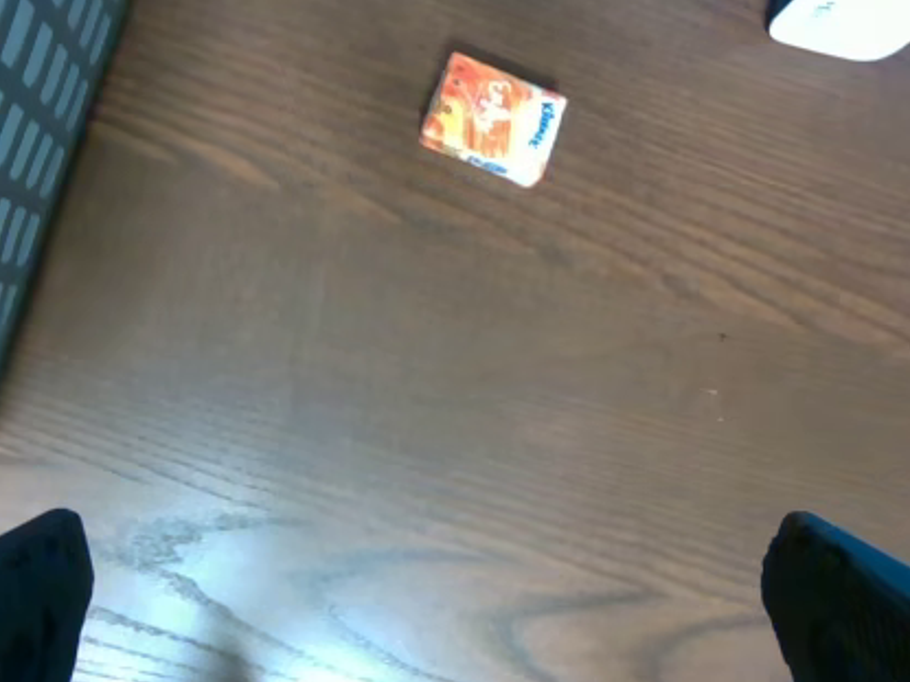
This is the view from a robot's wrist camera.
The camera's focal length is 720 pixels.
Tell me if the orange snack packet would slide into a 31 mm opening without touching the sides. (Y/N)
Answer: N
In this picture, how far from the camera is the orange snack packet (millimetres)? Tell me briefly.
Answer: Roughly 416 mm from the viewpoint.
